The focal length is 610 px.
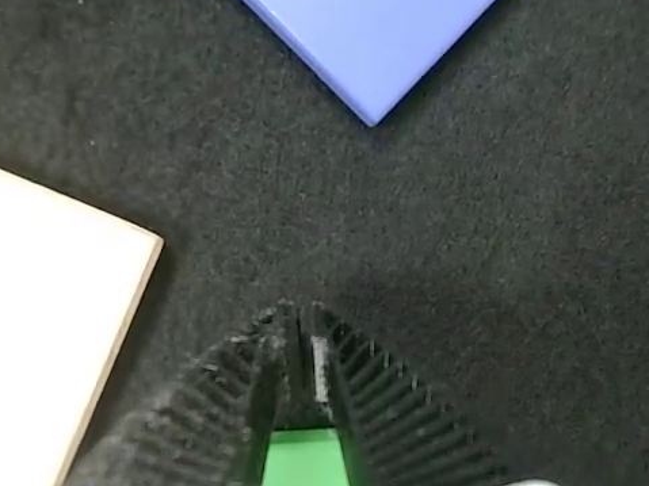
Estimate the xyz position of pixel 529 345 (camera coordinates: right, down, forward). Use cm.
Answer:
(4.8, 2.4, 14.4)

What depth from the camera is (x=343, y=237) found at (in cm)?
14.0

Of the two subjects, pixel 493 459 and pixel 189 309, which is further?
pixel 189 309

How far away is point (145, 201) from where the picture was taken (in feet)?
0.449

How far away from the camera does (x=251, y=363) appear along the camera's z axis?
110mm

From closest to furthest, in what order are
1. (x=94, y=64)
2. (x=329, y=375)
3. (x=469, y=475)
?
(x=469, y=475) < (x=329, y=375) < (x=94, y=64)

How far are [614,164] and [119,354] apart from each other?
4.78 inches

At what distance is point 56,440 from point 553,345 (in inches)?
4.47

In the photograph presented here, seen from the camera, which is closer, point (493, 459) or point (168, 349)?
point (493, 459)

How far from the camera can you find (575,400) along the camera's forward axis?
14.6 centimetres

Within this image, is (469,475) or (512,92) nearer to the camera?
(469,475)

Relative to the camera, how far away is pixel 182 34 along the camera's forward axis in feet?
0.442

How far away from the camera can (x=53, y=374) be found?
0.440 ft

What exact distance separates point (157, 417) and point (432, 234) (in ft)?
0.242

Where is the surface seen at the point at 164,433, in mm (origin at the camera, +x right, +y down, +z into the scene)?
(-24, 28, 93)

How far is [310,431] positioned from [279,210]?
0.163 ft

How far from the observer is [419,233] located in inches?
5.56

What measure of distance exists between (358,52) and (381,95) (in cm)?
1.0

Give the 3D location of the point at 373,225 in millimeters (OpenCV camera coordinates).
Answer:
(11, -4, 140)

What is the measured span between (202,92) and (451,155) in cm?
5.8

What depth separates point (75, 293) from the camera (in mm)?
133

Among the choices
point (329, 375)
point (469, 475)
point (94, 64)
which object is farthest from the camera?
point (94, 64)

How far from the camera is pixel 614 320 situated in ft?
0.476
